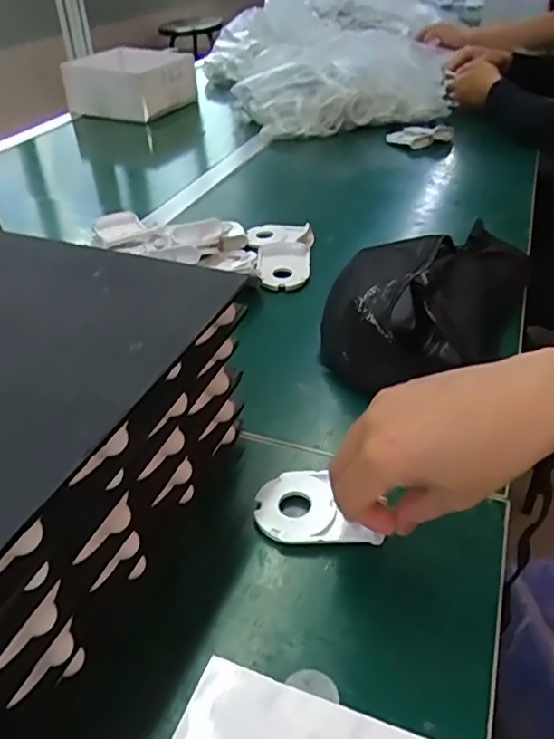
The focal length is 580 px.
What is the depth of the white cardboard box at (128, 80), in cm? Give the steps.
Opposite edges: (63, 85), (196, 85)
True size ≈ 30.1 cm
Apparent size = 196 − 63 = 133 px
Distance from the camera = focal length × true size / apparent size = 580 × 30.1 / 133 = 131.3 cm
